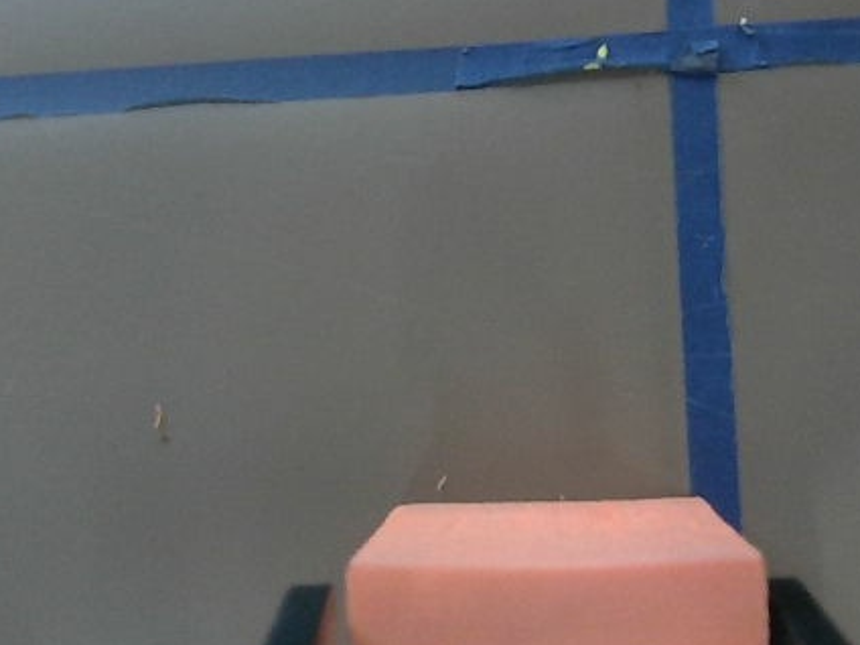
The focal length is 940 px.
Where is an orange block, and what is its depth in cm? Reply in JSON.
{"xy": [532, 635], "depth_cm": 13.7}
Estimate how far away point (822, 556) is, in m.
0.191
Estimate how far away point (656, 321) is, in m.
0.196
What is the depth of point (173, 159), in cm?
20.3
